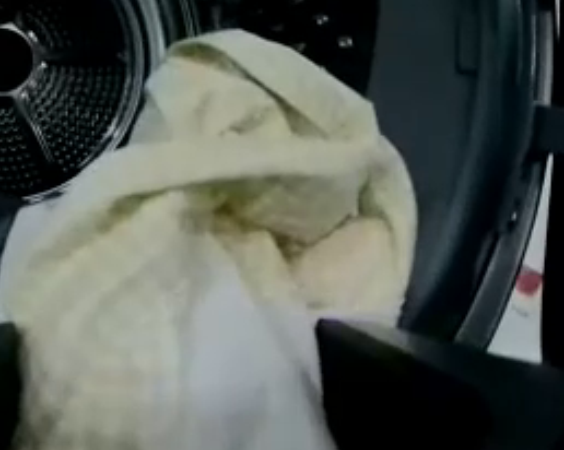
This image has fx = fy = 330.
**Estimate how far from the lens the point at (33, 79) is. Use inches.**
About 12.9 in from the camera.

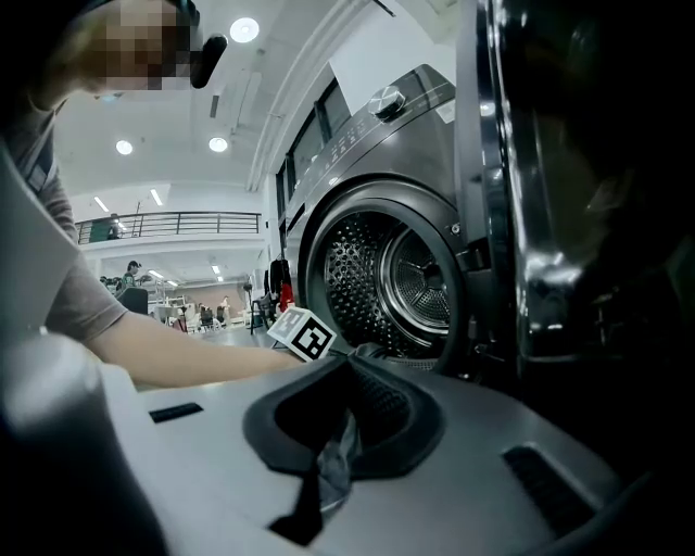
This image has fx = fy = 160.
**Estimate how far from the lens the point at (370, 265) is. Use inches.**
About 30.0 in from the camera.

